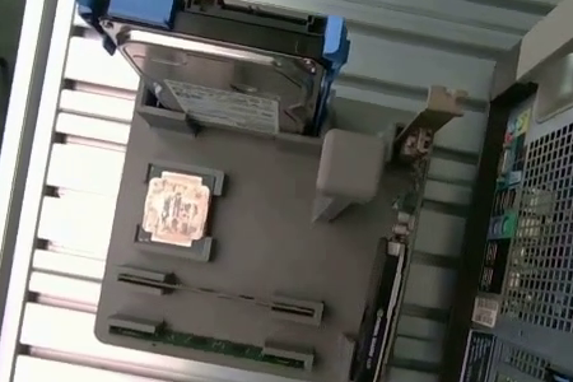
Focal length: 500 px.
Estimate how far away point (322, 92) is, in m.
0.25
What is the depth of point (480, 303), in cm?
34.9
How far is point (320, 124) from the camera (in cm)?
32.0
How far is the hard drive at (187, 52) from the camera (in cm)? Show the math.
Physical span ≈ 10.9 cm
Opposite edges: (101, 32), (329, 85)
Apparent span = sqrt((329 - 101)^2 + (85 - 32)^2) = 234 px
Depth = focal length * physical span / apparent span = 500 * 10.9 / 234 = 23.3 cm
